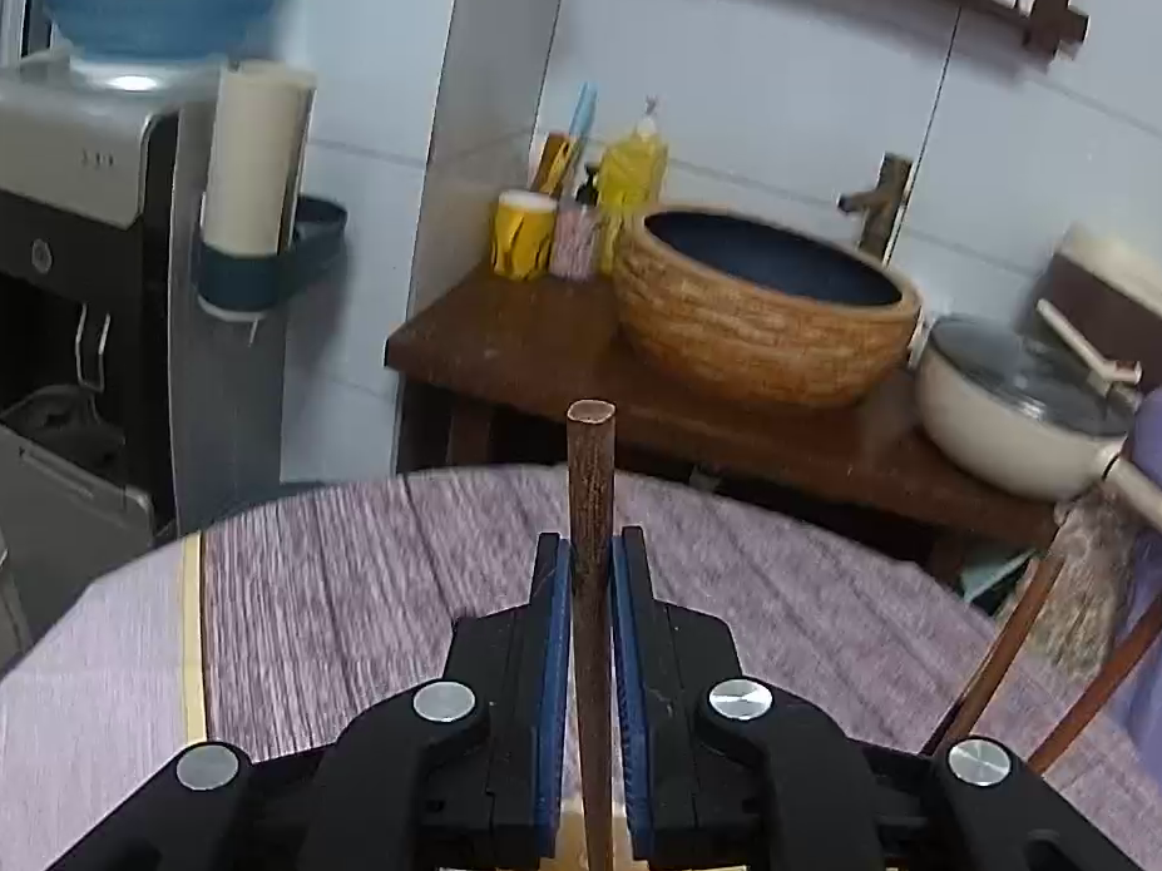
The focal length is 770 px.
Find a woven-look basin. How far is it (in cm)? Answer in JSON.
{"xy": [750, 308], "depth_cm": 75.7}
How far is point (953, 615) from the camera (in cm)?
56.0
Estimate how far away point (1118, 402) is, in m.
0.75
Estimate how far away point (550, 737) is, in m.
0.07
